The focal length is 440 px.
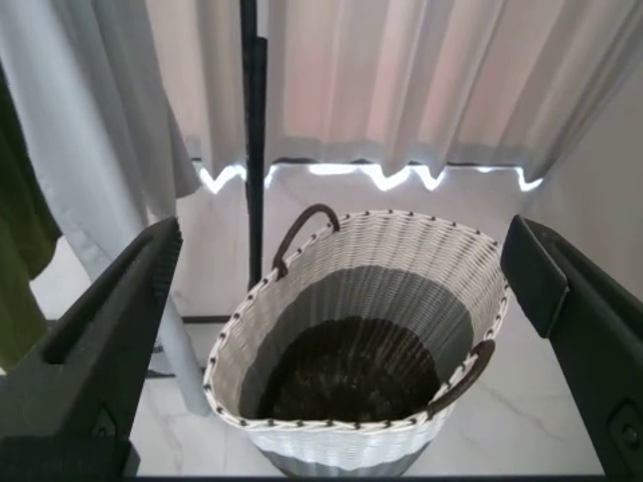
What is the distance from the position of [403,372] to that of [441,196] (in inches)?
31.86

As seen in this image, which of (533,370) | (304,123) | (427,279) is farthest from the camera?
(304,123)

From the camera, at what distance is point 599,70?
1395 mm

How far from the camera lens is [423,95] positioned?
1433 mm

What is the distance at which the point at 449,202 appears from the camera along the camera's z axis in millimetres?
1572

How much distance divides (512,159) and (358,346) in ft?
3.62

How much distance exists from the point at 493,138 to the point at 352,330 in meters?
1.02

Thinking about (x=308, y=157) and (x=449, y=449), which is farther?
(x=308, y=157)

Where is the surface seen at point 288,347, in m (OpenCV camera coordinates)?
(-0.071, 0.223, 0.903)

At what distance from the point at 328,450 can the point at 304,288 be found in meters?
0.32

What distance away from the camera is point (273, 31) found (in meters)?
1.16

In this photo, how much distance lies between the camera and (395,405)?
94.0 cm

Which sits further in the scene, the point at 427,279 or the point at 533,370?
the point at 533,370

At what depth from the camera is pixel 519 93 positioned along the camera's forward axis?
148.5cm

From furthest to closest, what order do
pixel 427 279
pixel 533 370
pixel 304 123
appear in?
pixel 304 123
pixel 533 370
pixel 427 279

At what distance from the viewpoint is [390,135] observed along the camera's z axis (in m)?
1.53

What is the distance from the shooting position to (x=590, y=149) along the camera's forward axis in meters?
1.25

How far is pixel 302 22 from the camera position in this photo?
1.19 meters

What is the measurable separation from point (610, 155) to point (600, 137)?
67 millimetres

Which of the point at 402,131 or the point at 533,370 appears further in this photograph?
the point at 402,131

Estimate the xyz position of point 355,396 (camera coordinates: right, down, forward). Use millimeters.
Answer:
(74, 346, 959)

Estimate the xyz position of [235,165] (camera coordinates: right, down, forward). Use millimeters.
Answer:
(-305, -264, 1498)

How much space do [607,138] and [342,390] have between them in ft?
3.26
